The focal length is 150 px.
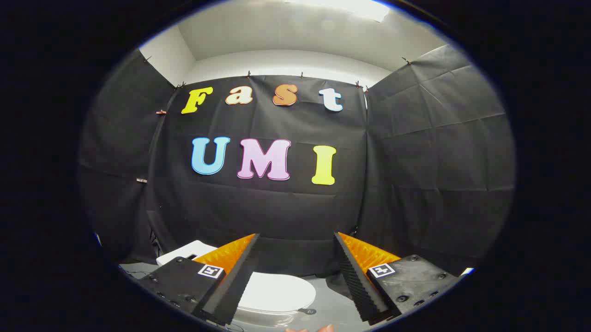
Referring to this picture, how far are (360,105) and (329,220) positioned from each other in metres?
1.165

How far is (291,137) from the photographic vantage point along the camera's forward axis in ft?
3.486

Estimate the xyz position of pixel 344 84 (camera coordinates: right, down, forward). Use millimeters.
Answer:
(453, -977, 1216)

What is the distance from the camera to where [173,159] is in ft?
3.000

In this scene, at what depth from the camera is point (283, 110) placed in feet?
3.593

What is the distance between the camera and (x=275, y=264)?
0.920 m

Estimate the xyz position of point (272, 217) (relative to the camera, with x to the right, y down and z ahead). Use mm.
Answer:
(-191, 393, 968)

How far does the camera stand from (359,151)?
110.3 centimetres

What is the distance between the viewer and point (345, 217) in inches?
40.08

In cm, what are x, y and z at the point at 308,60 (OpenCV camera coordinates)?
(10.3, -143.8, 125.8)

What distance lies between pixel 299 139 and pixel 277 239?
2.801 ft

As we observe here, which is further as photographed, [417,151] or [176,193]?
[176,193]

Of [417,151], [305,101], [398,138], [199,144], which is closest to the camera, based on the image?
[417,151]

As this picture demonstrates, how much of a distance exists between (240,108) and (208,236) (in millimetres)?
1222

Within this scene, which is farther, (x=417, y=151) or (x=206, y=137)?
(x=206, y=137)

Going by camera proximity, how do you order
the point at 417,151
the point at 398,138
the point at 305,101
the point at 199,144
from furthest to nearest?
the point at 305,101, the point at 199,144, the point at 398,138, the point at 417,151

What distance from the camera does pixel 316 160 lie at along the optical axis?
1.052 metres

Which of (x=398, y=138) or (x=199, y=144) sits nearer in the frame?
(x=398, y=138)

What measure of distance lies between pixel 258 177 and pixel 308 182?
0.349m

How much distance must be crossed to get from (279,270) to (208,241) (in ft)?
2.063

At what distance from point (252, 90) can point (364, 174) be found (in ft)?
4.116

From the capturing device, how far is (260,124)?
1.057 metres

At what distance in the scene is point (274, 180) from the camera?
1004 mm
